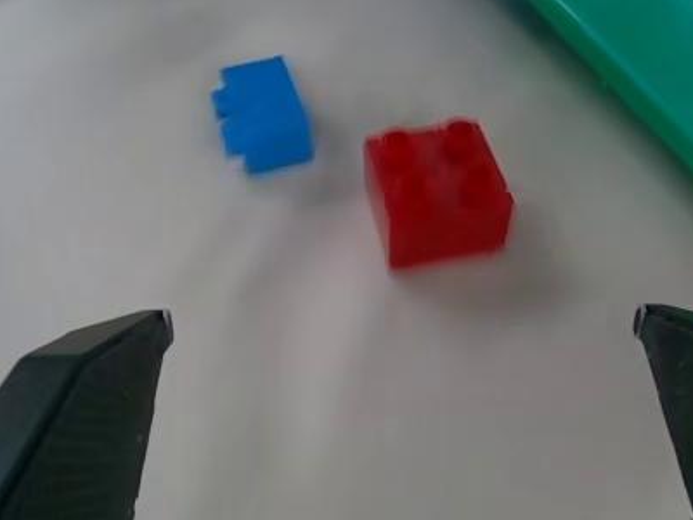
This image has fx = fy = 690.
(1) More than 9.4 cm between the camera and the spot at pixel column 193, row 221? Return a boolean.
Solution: True
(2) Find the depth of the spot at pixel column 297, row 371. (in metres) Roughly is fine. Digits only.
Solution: 0.17
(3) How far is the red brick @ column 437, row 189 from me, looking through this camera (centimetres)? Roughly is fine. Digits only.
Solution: 17
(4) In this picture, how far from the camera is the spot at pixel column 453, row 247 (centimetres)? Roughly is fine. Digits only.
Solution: 17
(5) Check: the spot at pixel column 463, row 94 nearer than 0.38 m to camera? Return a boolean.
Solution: True
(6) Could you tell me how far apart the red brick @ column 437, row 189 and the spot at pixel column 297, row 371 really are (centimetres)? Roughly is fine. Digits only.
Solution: 6
